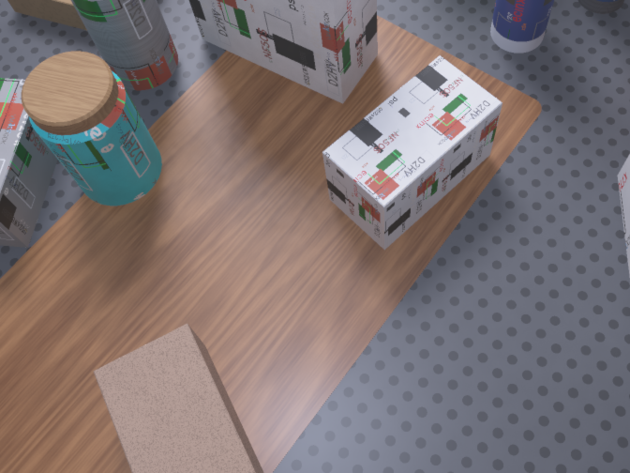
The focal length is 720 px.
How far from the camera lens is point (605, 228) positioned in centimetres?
55.2

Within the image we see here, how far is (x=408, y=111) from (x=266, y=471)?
0.907 feet

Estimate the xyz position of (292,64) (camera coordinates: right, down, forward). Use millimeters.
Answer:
(-19, -148, 616)

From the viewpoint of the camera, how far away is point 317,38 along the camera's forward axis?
1.845 feet

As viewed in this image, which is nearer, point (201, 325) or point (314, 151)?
point (201, 325)

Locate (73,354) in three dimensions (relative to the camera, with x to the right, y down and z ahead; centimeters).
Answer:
(-18.1, 8.8, 54.8)

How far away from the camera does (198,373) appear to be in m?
0.475

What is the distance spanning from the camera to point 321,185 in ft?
1.940

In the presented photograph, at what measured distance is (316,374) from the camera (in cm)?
52.3

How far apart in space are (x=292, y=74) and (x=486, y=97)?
18.4 centimetres

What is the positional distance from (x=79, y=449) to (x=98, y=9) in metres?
0.325

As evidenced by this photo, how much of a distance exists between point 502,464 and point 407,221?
0.190m

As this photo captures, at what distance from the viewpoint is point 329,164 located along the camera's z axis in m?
0.525

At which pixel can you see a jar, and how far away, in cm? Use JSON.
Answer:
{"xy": [92, 127], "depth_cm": 50.6}

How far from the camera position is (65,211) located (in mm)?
604

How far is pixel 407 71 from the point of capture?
0.633m
